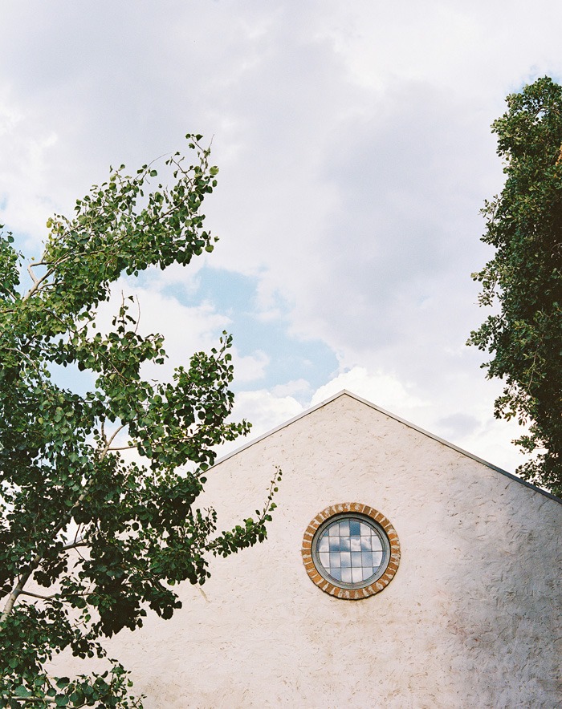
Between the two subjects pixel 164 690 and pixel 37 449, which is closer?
pixel 37 449

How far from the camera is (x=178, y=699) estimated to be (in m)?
9.97

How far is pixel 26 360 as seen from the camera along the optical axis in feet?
20.8

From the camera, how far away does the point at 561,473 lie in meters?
16.9

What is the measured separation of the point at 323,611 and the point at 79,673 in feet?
12.6

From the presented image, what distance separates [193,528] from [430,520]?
5.03 meters

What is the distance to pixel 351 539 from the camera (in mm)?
10930

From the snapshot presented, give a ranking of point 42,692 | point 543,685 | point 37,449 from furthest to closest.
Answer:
point 543,685, point 37,449, point 42,692

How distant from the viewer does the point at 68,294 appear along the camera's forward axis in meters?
6.86

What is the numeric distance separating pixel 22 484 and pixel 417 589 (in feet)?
21.2

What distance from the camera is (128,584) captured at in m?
6.72

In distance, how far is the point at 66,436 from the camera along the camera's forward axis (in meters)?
6.19

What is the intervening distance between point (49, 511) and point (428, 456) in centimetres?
668

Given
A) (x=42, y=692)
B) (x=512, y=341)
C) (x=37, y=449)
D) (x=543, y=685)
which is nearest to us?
(x=42, y=692)

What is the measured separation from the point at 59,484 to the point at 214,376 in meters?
1.85

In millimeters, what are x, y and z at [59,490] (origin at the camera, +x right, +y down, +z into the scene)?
(-2245, 1376, 6699)

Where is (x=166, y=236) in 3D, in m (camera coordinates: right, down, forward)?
(-1.22, -1.26, 7.04)

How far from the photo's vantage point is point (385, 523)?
10.8m

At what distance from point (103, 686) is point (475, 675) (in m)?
6.08

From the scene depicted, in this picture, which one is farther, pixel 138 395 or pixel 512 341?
pixel 512 341

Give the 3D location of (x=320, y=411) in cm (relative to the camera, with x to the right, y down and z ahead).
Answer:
(71, 102, 1176)

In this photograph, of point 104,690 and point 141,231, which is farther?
point 141,231

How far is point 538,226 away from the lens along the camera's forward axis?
14.1 metres
